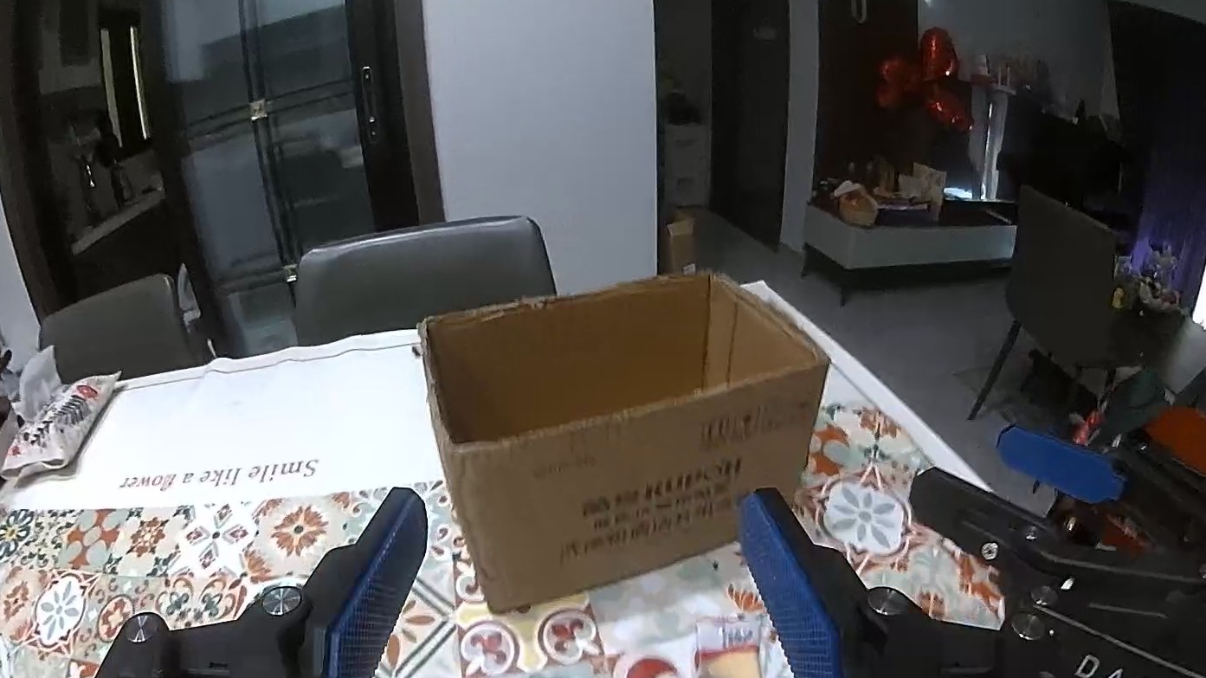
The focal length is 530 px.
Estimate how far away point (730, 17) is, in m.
2.770
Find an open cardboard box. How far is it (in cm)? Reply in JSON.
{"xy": [625, 426], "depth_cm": 26.8}
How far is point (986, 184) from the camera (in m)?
2.484
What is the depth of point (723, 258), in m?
2.814
